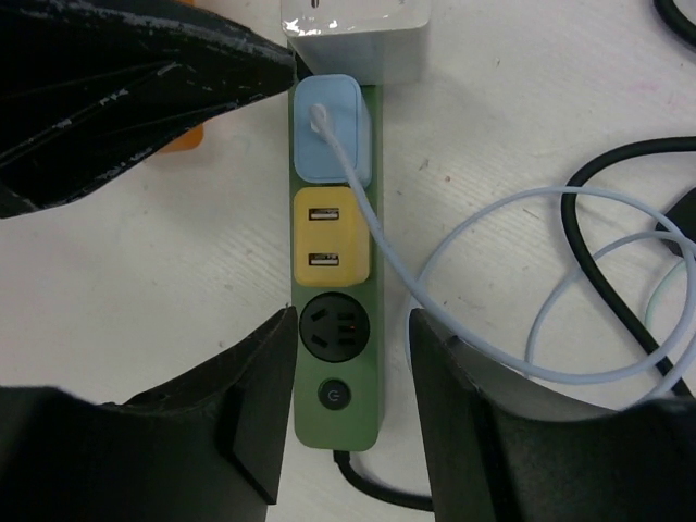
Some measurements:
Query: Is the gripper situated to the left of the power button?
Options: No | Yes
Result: No
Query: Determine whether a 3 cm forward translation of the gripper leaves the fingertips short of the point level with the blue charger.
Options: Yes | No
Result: Yes
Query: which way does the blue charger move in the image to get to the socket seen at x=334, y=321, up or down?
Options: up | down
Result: down
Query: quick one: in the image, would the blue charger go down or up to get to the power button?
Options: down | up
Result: down
